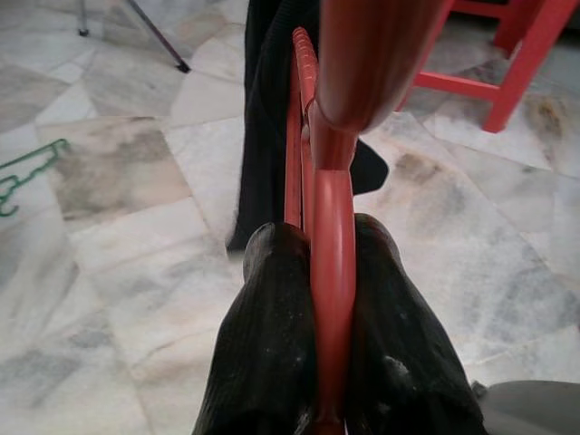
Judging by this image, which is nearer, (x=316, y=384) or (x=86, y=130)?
(x=316, y=384)

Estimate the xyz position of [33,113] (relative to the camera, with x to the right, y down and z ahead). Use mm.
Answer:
(-760, -300, 1062)

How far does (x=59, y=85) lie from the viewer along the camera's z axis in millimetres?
1109

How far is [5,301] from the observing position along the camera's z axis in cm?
82.3

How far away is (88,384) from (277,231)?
0.854 metres

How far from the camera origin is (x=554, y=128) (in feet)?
3.335

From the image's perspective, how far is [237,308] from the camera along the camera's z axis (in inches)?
2.40

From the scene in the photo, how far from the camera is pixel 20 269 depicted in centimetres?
85.6

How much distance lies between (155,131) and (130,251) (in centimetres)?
35.2

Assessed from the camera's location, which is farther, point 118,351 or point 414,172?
point 414,172

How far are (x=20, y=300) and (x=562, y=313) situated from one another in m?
1.203

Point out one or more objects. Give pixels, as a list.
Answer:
- red hanger (333,227)

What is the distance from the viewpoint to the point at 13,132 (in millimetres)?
1031

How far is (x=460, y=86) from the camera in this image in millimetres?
926

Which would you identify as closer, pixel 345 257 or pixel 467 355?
pixel 345 257

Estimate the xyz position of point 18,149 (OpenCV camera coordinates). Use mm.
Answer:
(-763, -186, 1006)

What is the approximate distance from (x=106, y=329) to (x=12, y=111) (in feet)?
2.439

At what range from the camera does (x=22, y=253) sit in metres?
0.872
